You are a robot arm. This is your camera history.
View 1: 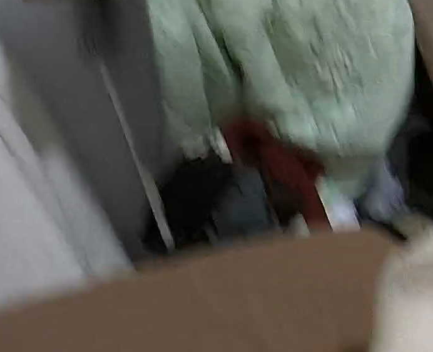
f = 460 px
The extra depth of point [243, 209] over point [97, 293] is 345 mm.
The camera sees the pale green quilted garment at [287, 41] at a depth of 862 mm.
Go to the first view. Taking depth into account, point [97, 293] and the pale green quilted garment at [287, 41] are 597 mm apart.
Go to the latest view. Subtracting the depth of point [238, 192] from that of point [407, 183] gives 239 mm.
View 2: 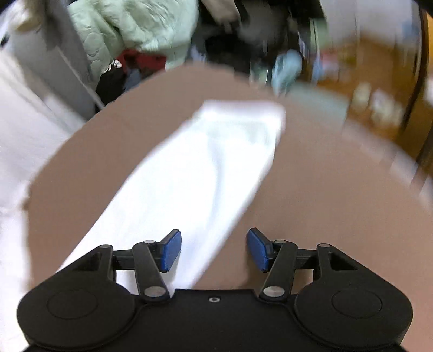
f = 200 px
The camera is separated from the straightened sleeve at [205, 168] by 189 mm.
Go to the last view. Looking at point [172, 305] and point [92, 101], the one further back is point [92, 101].
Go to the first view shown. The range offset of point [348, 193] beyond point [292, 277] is 464 mm.
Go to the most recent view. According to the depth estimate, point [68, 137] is 579 mm from the camera.
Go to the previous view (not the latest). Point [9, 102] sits 738 mm from the camera.
